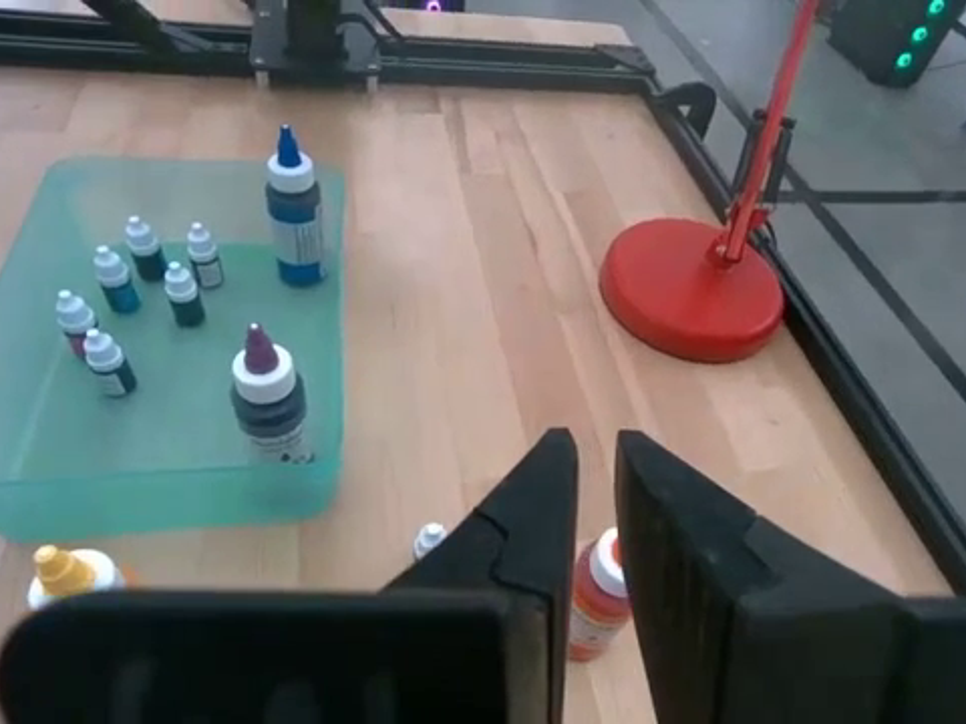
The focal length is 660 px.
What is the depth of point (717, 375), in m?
0.486
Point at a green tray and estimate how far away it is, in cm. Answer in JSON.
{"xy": [57, 461], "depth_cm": 35.8}
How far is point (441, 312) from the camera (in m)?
0.483
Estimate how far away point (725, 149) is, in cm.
72.7
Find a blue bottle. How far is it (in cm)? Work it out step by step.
Pixel: (292, 194)
Endpoints: (268, 209), (319, 202)
Size in pixels = sqrt((319 - 268)**2 + (209 - 202)**2) = 51 px
True size ~ 3.3 cm
Distance = focal length * true size / size in pixels = 660 * 3.3 / 51 = 42.7 cm
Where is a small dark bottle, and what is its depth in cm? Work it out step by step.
Pixel: (182, 288)
Endpoints: (172, 262), (194, 327)
Size in pixels = sqrt((194 - 172)**2 + (327 - 262)**2) = 69 px
True size ~ 4.5 cm
Distance = focal length * true size / size in pixels = 660 * 4.5 / 69 = 43.0 cm
